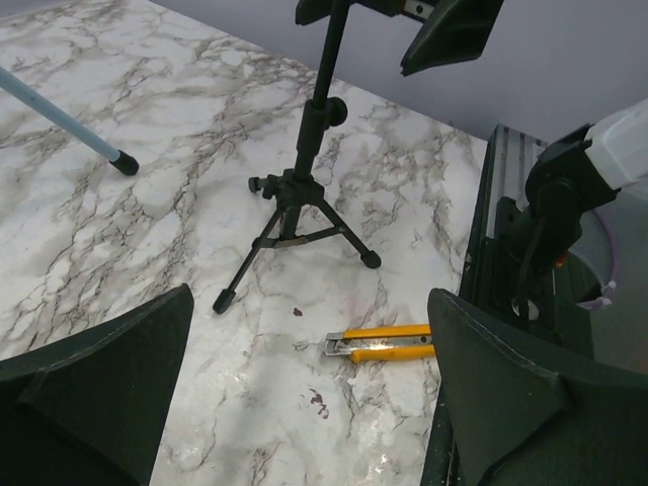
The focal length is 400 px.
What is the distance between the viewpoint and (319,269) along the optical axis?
1.299 feet

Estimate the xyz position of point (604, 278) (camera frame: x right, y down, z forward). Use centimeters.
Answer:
(34.5, 3.9, 48.8)

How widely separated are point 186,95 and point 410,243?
36.3 cm

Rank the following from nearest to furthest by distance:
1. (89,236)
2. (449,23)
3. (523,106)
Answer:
(449,23), (89,236), (523,106)

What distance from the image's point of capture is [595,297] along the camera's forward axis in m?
0.464

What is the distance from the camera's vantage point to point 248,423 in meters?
0.288

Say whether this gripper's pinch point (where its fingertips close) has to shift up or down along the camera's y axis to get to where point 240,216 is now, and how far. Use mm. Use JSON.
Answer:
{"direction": "up", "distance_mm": 52}

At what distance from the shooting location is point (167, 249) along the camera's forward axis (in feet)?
1.213

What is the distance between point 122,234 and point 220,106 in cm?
25.3

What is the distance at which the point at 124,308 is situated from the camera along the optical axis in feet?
1.058

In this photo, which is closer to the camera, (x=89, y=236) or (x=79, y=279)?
(x=79, y=279)

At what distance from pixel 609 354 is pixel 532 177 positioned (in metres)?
0.200

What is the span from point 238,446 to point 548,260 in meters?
0.363

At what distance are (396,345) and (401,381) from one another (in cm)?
3.0

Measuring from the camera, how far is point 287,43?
699mm

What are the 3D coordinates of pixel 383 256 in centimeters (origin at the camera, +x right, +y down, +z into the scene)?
(6.0, 0.9, 42.8)

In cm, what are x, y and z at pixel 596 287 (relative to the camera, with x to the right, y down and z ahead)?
(32.8, 4.7, 47.7)

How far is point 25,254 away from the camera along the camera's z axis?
1.093 ft

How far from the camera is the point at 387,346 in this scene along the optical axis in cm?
34.1

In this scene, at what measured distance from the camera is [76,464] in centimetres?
8.2

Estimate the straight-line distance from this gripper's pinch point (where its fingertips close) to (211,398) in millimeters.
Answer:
189

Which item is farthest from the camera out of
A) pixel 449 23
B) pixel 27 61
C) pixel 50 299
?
pixel 27 61

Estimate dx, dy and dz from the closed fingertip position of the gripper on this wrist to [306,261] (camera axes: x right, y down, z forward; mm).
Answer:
(-14, -5, 250)

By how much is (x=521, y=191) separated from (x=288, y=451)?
48.4 centimetres

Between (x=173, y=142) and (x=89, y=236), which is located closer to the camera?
(x=89, y=236)

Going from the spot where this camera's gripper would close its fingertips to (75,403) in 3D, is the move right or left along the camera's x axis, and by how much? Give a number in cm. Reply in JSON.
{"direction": "left", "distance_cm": 4.5}

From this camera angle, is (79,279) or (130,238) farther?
(130,238)
